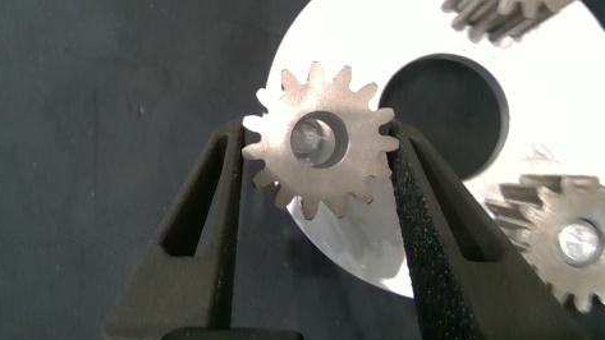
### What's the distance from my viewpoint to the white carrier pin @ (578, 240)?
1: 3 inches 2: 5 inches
2

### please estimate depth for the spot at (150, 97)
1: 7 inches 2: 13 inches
1

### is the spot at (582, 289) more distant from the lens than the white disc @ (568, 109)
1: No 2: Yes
1

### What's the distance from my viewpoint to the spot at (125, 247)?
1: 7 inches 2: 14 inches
1

